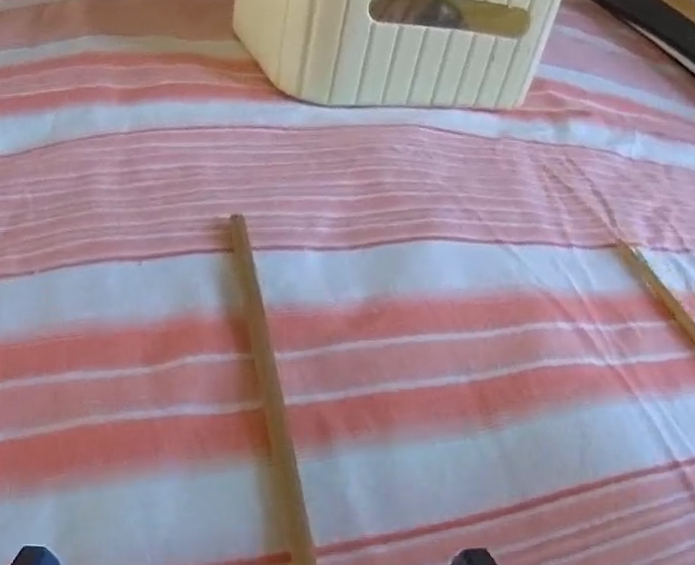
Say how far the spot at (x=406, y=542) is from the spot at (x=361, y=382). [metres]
0.052 metres
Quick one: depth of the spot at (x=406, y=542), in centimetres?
14.9 centimetres
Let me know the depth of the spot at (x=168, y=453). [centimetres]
15.1 centimetres
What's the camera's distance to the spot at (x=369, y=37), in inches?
11.2 inches
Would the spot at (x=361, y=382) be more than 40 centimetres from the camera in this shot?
nope
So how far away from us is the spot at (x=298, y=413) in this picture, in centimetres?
17.0 centimetres
